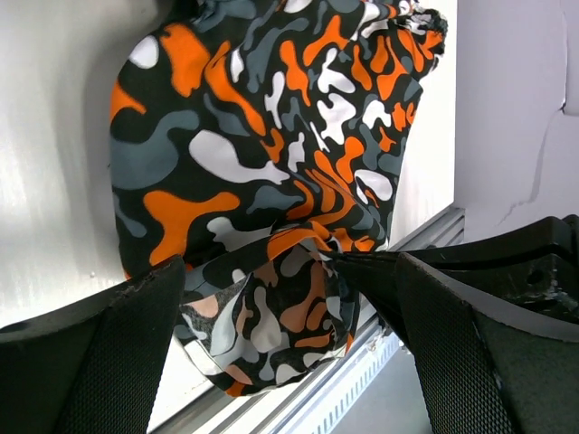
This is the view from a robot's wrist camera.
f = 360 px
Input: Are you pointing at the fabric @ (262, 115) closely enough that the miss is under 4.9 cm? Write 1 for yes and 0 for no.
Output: 1
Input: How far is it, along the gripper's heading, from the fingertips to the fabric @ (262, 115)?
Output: 12.0 cm.
